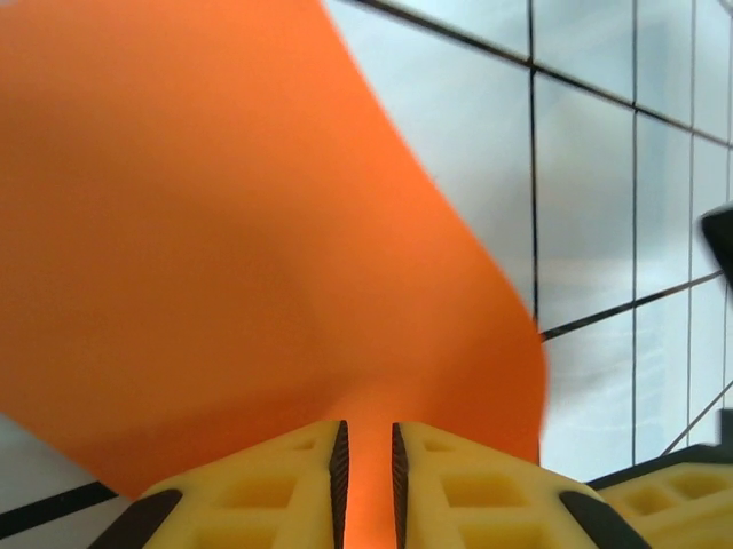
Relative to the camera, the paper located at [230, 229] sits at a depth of 9.1 centimetres.
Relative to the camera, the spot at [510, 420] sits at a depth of 15.7 centimetres.
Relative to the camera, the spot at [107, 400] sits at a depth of 7.7 centimetres.
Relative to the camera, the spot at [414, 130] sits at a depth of 12.4 centimetres.
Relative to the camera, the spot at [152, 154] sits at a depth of 8.1 centimetres.
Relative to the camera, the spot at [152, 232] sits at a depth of 8.1 centimetres.
